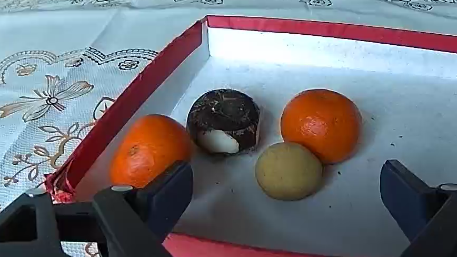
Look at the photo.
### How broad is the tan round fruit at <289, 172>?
3 cm.

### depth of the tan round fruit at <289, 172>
17 cm.

